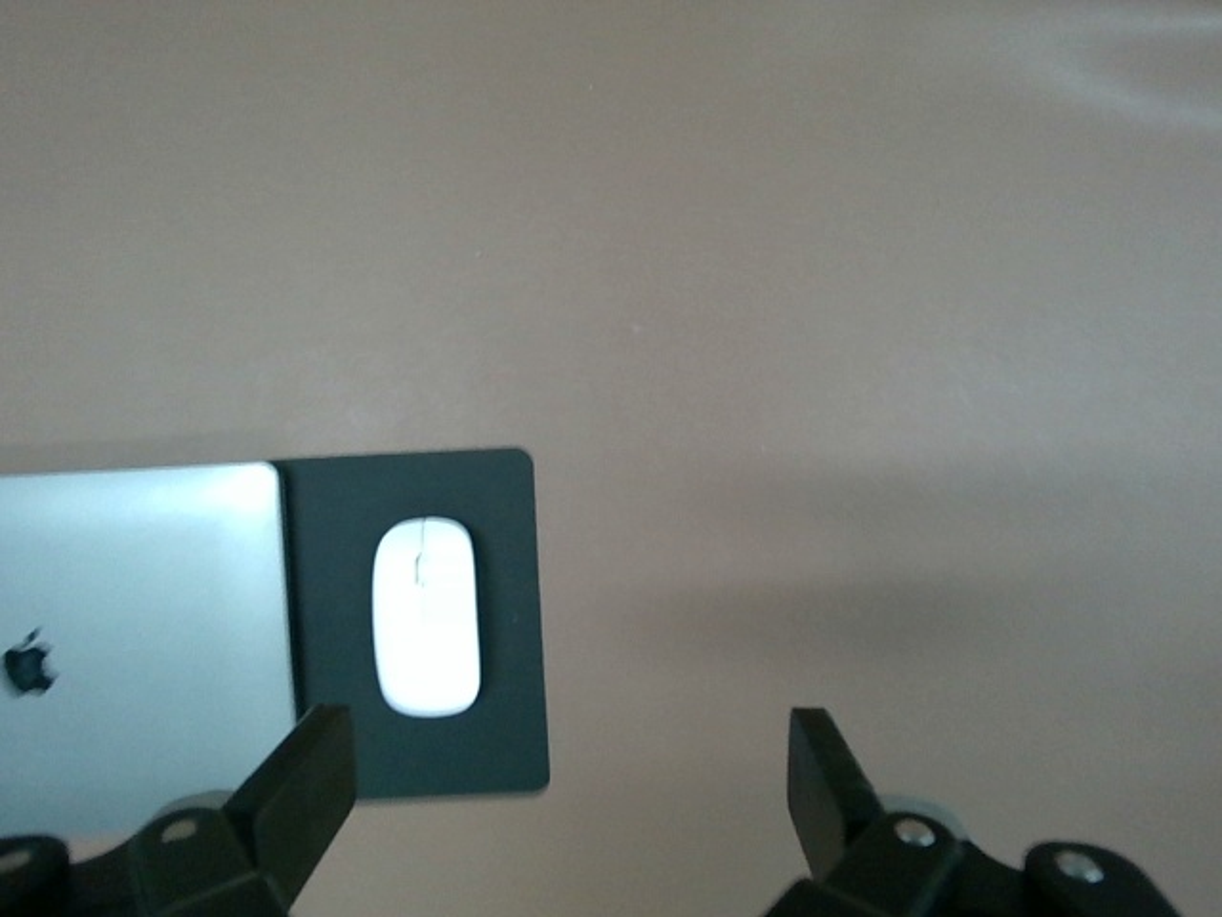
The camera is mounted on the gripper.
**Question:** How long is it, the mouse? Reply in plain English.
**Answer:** 11.6 cm, roughly.

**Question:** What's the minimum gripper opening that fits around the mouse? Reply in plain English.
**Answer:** Roughly 6.0 cm.

